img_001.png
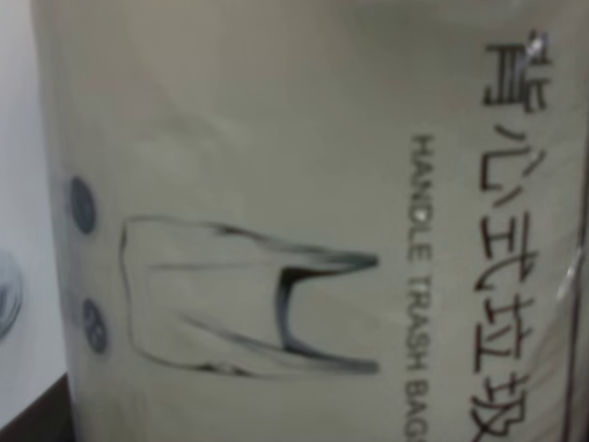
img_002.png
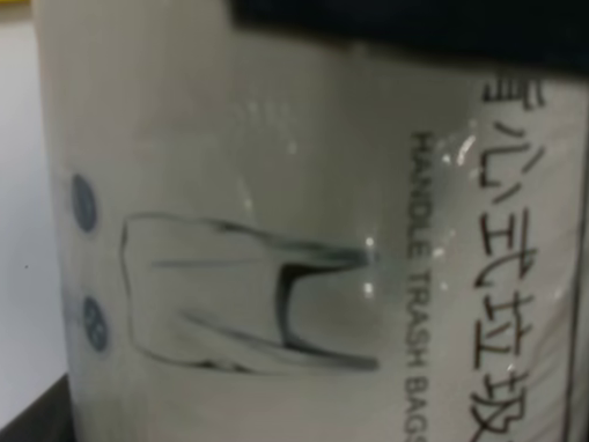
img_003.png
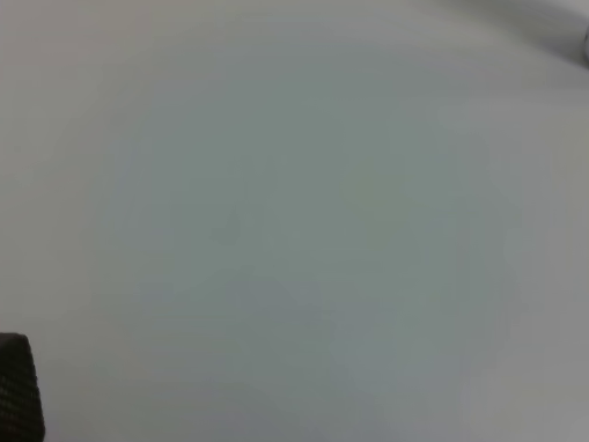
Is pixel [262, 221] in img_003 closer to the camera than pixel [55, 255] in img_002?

no

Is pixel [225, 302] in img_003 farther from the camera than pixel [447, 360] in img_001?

yes

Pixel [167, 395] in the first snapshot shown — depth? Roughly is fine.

6 centimeters

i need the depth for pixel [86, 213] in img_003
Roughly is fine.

41 centimeters

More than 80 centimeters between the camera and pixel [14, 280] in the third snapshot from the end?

no

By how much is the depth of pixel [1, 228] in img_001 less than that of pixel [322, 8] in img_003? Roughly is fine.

17 centimeters

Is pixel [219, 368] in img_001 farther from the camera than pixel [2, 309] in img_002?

no

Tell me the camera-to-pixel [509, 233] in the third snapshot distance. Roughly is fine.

41 centimeters

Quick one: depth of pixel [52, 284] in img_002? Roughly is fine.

33 centimeters

